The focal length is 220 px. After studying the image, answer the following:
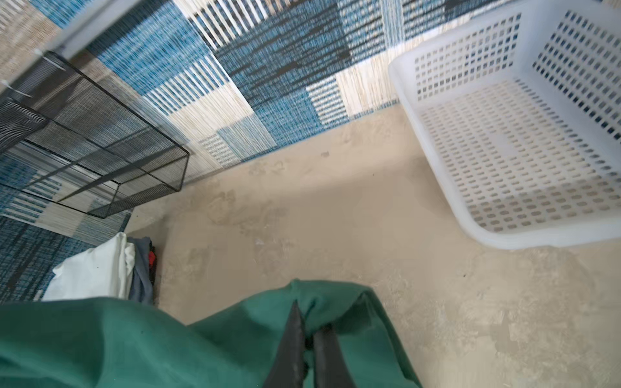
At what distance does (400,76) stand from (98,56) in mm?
601

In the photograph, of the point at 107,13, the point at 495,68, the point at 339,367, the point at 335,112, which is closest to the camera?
the point at 339,367

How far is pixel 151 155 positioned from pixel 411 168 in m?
0.694

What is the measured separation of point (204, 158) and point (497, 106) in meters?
0.713

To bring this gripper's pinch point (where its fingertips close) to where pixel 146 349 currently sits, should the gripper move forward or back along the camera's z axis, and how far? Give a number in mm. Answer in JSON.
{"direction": "forward", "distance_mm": 31}

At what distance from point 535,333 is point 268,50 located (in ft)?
1.859

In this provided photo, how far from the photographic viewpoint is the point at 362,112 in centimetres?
54.8

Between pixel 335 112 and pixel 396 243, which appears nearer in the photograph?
pixel 396 243

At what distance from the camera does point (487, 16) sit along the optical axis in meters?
0.365

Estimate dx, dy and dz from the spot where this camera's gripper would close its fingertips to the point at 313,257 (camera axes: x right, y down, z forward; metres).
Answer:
(0.013, 0.063, 0.307)

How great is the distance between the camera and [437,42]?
15.18 inches

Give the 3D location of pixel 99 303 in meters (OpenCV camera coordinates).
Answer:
(-0.138, 0.069, 0.144)

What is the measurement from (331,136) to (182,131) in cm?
40.2

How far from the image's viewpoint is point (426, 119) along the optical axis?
1.426 feet

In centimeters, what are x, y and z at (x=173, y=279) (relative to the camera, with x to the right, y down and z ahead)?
(-32.2, 19.8, 52.7)

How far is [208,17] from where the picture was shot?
392 mm

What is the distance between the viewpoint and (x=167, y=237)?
0.622 meters

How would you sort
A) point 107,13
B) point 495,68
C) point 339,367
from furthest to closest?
1. point 495,68
2. point 107,13
3. point 339,367

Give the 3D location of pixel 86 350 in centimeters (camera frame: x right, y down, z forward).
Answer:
(-13.6, 9.2, 13.4)

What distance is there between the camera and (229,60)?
1.481 ft

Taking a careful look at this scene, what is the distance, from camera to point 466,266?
0.300 meters

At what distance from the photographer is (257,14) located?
391 mm

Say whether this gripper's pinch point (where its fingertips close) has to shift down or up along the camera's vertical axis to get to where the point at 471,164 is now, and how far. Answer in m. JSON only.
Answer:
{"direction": "up", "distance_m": 0.092}

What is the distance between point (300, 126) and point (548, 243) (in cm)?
49.7

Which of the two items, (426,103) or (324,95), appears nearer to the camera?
(426,103)

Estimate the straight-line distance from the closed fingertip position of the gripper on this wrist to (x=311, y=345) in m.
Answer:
0.018

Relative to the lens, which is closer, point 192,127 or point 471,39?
point 471,39
